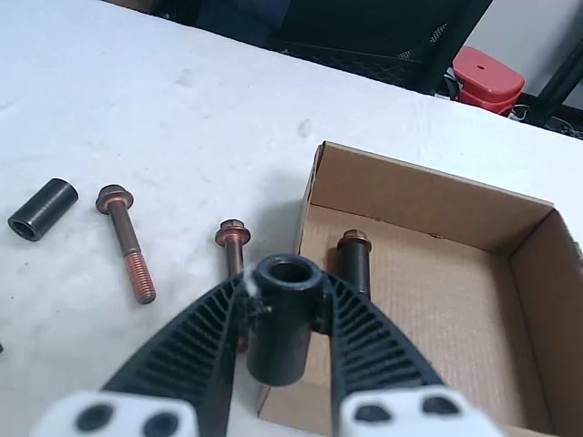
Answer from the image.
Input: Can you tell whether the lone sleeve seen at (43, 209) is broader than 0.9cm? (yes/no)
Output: yes
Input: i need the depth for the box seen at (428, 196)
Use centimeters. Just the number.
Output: 32.1
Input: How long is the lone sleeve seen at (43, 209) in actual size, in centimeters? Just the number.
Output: 4.3
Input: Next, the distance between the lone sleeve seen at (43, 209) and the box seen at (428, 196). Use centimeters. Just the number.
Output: 26.7
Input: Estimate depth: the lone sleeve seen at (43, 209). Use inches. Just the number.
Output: 10.0
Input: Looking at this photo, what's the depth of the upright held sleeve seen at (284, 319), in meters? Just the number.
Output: 0.122
